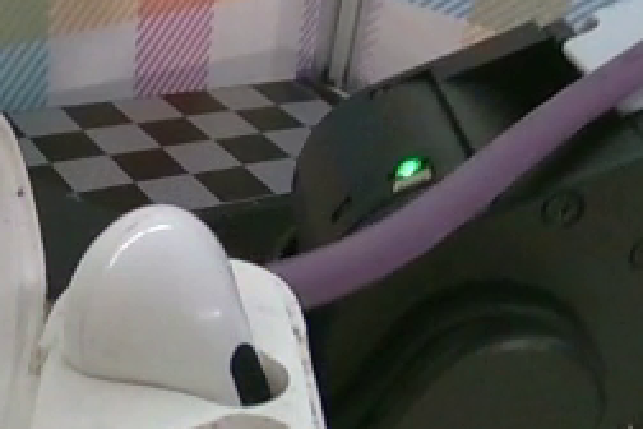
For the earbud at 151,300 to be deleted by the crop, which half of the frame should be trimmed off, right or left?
Left
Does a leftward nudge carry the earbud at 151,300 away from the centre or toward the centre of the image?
Away from the centre
